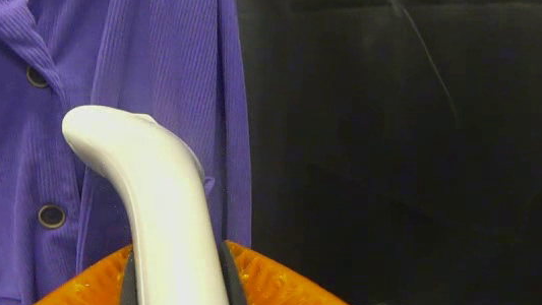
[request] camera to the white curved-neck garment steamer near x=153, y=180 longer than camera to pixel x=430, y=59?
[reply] no
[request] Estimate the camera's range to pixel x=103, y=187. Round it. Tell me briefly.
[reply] Roughly 0.22 m from the viewpoint.
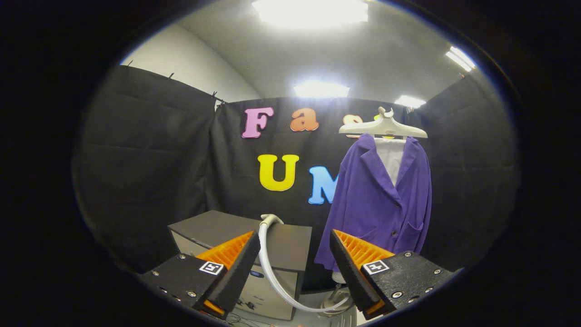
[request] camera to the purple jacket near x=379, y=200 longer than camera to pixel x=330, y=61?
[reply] no
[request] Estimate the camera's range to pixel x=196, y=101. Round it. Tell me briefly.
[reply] Roughly 0.92 m from the viewpoint.
